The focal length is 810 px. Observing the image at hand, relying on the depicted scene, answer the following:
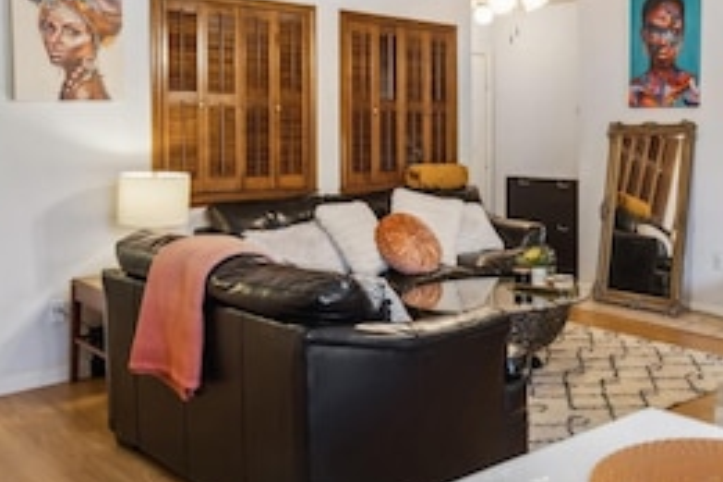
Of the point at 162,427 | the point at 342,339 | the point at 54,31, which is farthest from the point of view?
the point at 54,31

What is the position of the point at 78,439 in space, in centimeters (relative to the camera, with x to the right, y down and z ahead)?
(-112, 80, 392)

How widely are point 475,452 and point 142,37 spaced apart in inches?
120

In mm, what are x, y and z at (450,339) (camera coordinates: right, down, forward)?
(299, 310, 2654)

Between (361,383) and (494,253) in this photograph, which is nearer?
(361,383)

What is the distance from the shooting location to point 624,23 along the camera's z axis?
594cm

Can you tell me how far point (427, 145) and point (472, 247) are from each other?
1219mm

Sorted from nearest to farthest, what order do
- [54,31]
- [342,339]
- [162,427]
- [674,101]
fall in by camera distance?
[342,339] < [162,427] < [54,31] < [674,101]

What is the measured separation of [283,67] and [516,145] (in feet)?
9.90

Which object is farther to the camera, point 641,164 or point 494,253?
point 641,164

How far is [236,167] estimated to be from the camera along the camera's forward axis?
16.8 ft

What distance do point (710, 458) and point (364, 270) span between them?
3340 millimetres

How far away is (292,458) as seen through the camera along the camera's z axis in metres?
2.61

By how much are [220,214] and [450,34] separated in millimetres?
2277

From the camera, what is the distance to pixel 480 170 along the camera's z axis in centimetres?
713

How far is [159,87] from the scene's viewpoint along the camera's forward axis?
15.7 feet

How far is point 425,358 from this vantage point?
2634 millimetres

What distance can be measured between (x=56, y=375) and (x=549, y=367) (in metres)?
2.53

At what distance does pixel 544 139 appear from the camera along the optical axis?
727 cm

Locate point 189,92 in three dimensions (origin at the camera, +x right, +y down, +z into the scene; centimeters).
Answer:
(-93, -86, 488)

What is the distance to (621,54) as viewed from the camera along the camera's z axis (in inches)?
236

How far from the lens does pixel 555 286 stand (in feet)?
12.7

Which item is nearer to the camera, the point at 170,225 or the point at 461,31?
the point at 170,225
